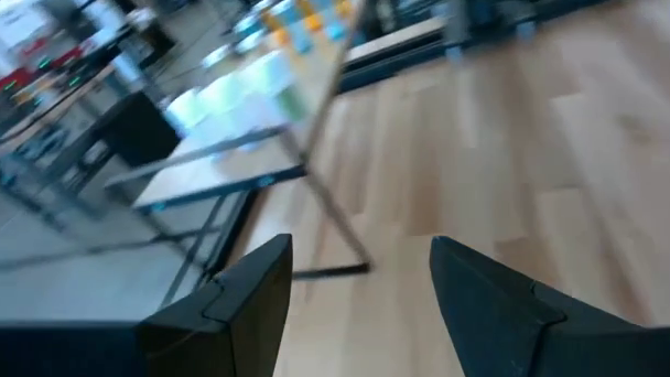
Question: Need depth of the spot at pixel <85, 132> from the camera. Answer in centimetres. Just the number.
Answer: 301.3

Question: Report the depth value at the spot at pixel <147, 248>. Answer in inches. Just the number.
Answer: 88.2

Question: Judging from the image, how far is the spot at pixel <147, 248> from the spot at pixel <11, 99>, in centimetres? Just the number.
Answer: 184.5

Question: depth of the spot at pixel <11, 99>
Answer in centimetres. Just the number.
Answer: 281.4

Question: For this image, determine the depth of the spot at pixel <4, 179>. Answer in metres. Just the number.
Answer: 2.897

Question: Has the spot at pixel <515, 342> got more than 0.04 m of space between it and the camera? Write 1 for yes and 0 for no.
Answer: 1

